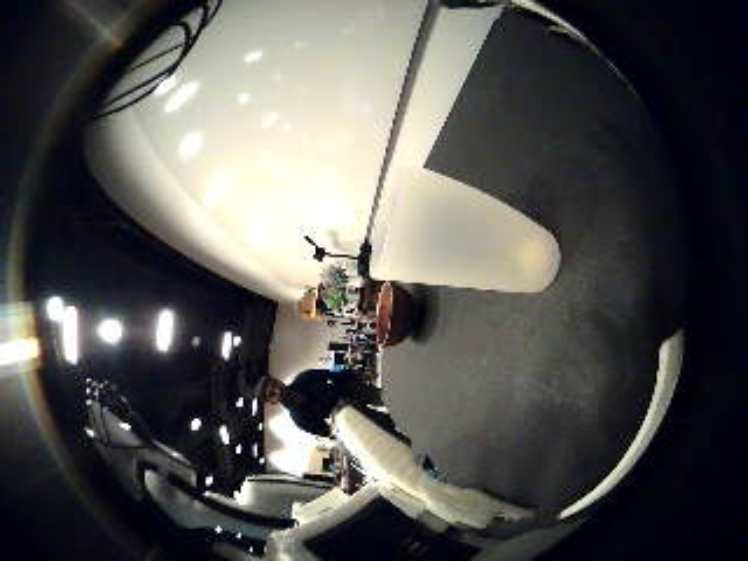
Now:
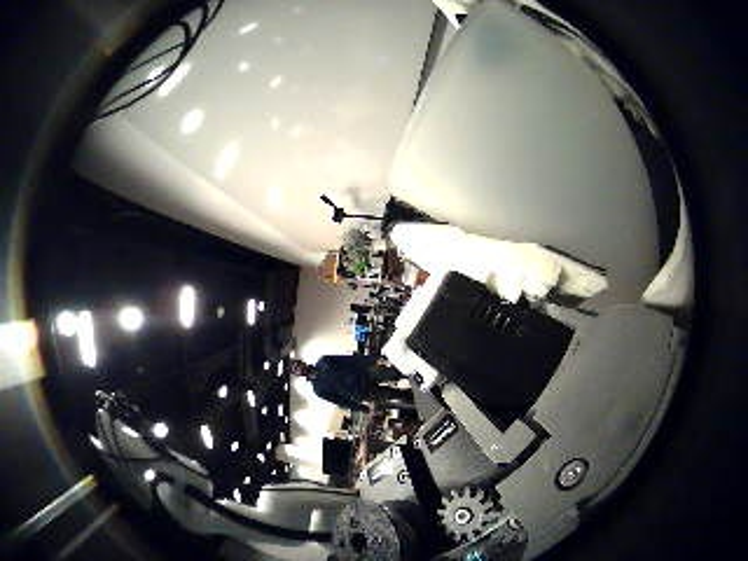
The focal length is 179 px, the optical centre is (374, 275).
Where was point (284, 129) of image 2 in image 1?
[278, 177]
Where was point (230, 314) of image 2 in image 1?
[205, 345]
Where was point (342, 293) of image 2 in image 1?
[320, 331]
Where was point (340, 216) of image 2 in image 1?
[320, 254]
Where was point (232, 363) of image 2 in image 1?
[205, 396]
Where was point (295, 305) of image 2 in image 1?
[272, 342]
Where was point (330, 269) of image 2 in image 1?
[309, 306]
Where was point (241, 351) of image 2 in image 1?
[214, 386]
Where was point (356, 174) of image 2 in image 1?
[336, 219]
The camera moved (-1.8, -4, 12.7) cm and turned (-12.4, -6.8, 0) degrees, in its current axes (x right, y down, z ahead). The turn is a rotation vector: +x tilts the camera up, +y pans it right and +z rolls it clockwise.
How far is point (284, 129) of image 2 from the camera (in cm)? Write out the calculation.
Same point in image 1: (278, 177)
Lens distortion: too large to triangulate
Estimated depth ≈ 56.3 cm
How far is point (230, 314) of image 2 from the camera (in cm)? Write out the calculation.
Same point in image 1: (205, 345)
Lens distortion: too large to triangulate
Estimated depth ≈ 351.6 cm
